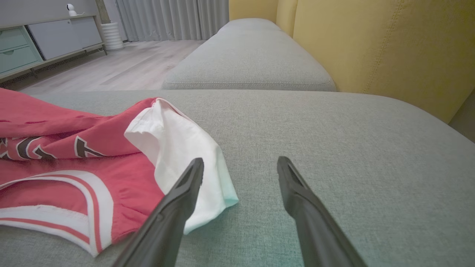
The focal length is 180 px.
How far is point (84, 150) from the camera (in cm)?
18.3
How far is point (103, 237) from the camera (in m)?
0.13
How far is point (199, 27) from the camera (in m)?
3.18
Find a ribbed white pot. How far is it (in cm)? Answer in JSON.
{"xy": [111, 36], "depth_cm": 262.8}
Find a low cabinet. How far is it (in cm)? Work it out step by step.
Position in the image: (48, 40)
Endpoints: (42, 21), (52, 61)
Span in the image = sqrt((52 - 42)^2 + (61 - 21)^2) = 41 px
Physical span: about 37.3 cm
Depth = focal length * physical span / span in the image = 180 * 37.3 / 41 = 163.8 cm
